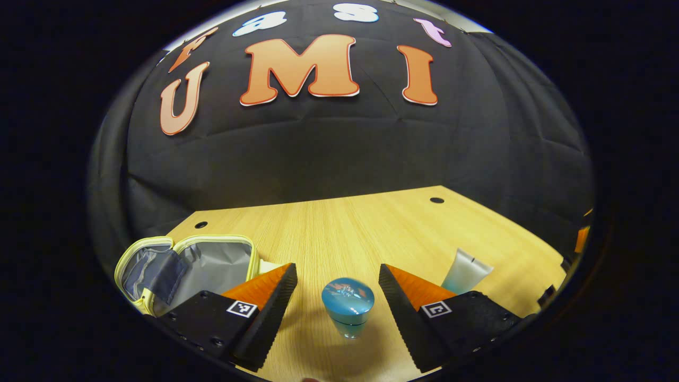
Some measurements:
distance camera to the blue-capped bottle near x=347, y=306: 10.3 centimeters
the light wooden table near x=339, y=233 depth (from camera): 41.2 centimeters
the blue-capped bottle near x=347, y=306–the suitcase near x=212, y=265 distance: 33.4 centimeters
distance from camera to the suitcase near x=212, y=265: 26.3 centimeters
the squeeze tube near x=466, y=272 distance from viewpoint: 12.4 centimeters
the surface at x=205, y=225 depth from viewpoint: 44.8 centimeters
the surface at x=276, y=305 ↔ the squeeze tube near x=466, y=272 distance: 18.2 centimeters
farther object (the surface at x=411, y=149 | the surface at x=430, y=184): The surface at x=430, y=184
